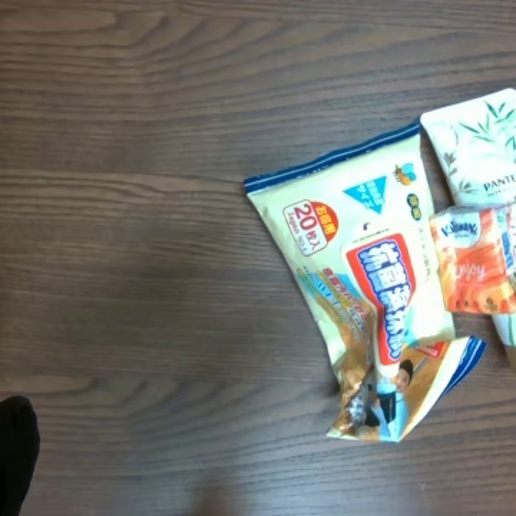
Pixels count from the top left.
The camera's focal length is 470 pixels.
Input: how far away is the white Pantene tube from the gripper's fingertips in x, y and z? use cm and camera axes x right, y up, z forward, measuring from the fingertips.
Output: (15.2, 13.0, 24.8)
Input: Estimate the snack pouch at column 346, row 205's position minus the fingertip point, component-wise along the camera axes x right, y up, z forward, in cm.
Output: (5.2, 7.1, 22.9)
